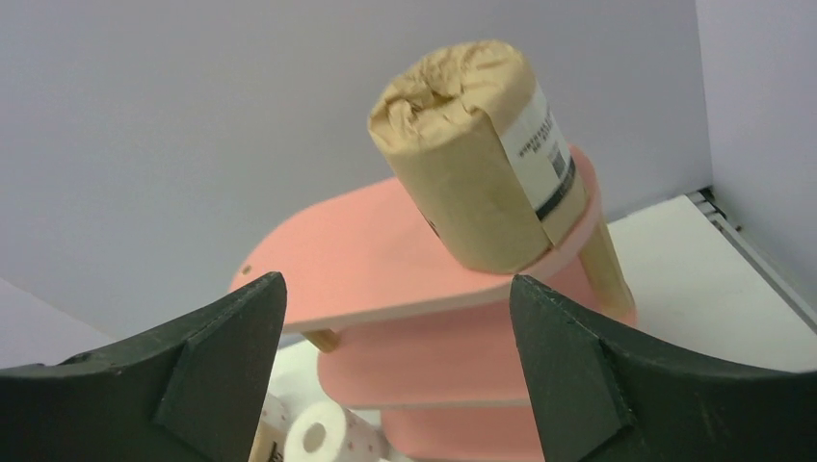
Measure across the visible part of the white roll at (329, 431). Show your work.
True size ≈ 12.8 cm
Edges: (289, 431), (377, 431)
Size in the image = 377 − 289 = 88 px
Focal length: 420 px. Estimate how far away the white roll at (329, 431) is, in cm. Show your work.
Distance from the camera = focal length × true size / size in the image = 420 × 12.8 / 88 = 61.1 cm
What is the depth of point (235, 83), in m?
0.558
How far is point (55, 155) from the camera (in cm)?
61.5
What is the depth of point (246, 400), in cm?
11.2
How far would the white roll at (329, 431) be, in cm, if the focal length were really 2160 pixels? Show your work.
Distance from the camera = focal length × true size / size in the image = 2160 × 12.8 / 88 = 314.2 cm
